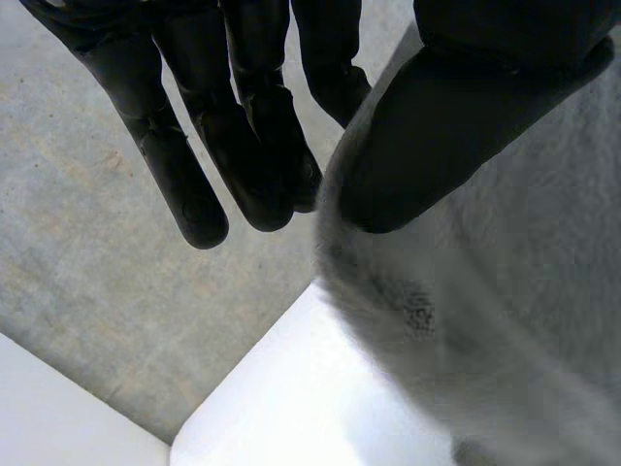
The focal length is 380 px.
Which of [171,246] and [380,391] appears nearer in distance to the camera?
[380,391]

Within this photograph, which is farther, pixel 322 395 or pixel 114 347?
pixel 114 347

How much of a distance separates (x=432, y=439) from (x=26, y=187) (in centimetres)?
67.8

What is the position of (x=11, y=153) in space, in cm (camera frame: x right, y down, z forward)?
(-47.5, -13.0, 59.7)

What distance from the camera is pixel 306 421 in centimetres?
46.2

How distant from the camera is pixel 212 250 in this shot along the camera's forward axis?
2.305 ft

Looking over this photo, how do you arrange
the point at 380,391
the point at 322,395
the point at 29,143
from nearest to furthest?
the point at 380,391 < the point at 322,395 < the point at 29,143

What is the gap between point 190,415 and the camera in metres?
0.719

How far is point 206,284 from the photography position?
705 millimetres

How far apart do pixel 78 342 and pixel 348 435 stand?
1.678ft

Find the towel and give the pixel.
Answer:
(506, 320)

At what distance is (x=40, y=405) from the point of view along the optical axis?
21.97 inches

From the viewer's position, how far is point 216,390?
0.715 meters

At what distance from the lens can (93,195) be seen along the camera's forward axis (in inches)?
25.02

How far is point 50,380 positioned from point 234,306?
1.048 ft

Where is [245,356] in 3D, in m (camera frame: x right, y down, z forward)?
(-0.129, 0.234, 0.739)

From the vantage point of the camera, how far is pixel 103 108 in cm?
62.6

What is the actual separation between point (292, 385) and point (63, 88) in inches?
23.17
